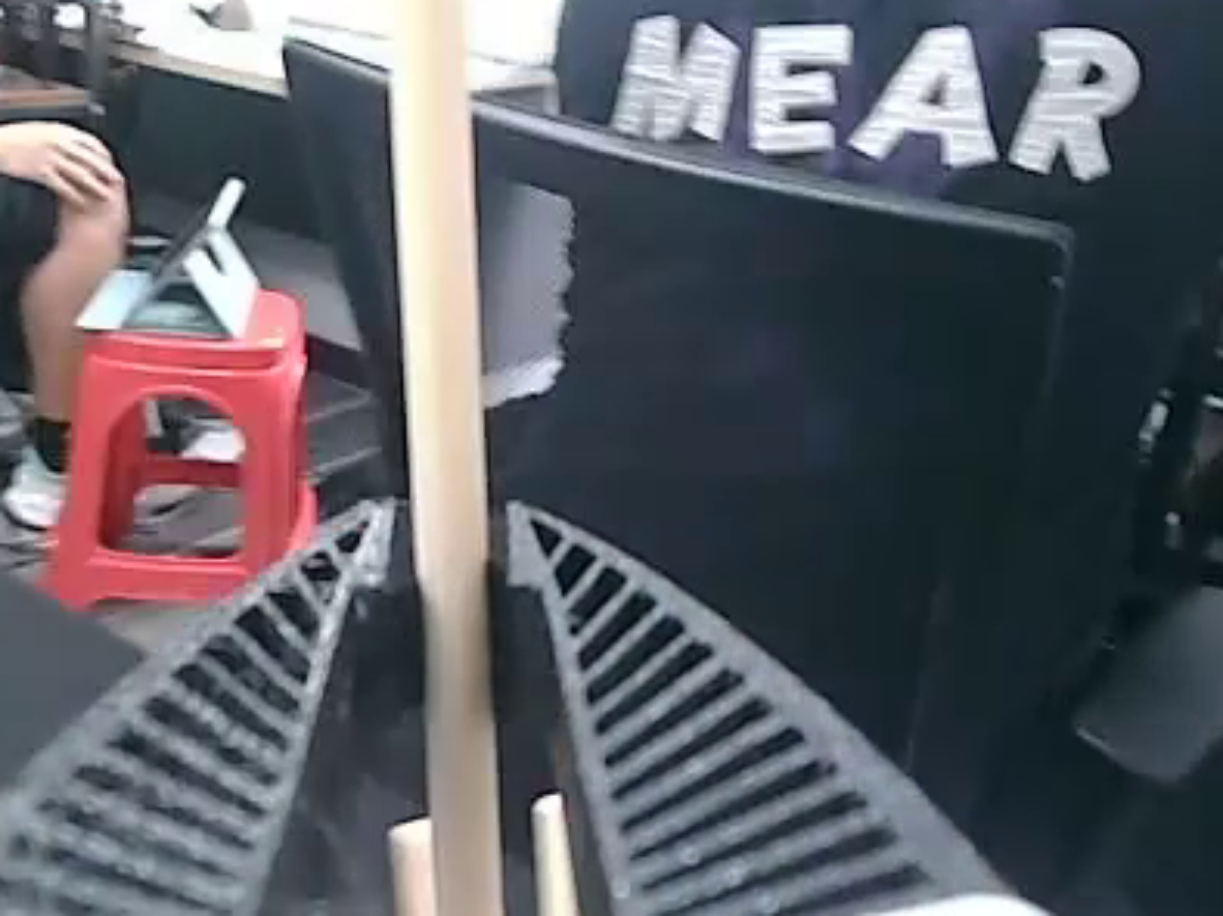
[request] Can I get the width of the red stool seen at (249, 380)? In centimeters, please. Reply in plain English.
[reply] Edge to edge, the red stool seen at (249, 380) spans 26.9 cm.
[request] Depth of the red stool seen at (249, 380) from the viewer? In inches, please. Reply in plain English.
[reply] Looking through the camera, the red stool seen at (249, 380) is about 65.7 in away.
